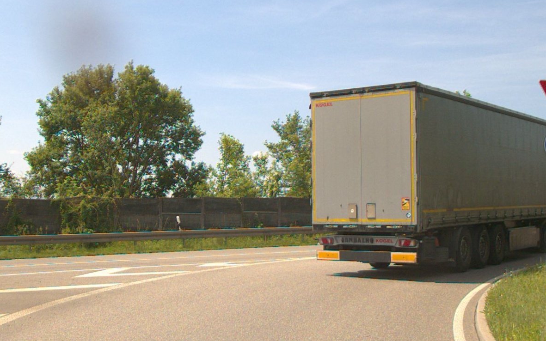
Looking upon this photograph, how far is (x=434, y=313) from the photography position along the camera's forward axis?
1093cm

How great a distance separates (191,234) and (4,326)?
20444 millimetres

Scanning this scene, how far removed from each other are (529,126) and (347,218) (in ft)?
29.2

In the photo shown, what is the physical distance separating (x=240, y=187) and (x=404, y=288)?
19552 millimetres

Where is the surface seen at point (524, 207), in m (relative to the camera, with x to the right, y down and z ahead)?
(7.12, 1.01, 21.76)

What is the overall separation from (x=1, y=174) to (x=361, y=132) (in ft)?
88.1

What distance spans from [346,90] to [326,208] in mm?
2463

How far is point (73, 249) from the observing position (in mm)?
27063

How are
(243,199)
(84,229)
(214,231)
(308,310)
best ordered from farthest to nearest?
(243,199) > (214,231) > (84,229) > (308,310)

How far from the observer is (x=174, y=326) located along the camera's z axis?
9.20 m

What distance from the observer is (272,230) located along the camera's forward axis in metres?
31.8

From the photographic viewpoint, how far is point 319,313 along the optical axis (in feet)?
35.3

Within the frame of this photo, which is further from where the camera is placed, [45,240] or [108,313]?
[45,240]

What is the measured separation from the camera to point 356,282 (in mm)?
15685

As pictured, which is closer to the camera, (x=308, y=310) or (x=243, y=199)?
(x=308, y=310)

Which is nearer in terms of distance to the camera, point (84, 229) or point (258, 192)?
point (84, 229)

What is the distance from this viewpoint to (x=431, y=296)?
43.4 feet

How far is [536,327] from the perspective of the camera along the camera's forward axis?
8.49 meters

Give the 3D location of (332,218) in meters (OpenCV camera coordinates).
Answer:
(1.29, 1.01, 16.40)

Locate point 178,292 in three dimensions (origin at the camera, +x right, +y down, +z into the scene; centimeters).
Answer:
(-170, 209, 1321)

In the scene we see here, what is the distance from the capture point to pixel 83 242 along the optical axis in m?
26.9

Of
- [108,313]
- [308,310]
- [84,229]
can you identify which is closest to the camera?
[108,313]

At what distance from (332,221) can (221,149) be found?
22.2 metres
